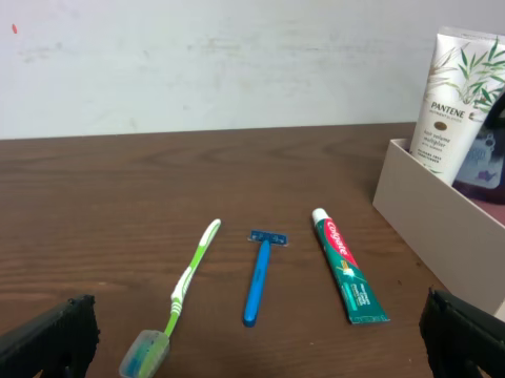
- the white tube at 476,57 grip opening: 6.0 cm
